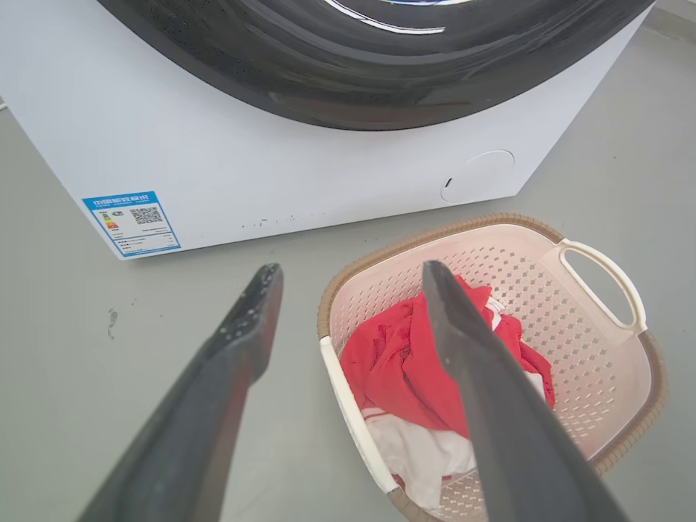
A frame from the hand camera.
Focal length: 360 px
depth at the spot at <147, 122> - 13 inches.
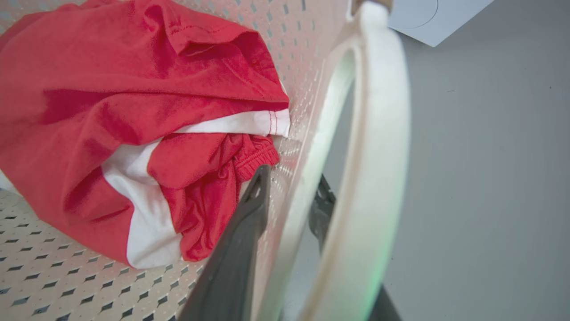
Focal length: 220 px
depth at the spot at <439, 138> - 9 inches.
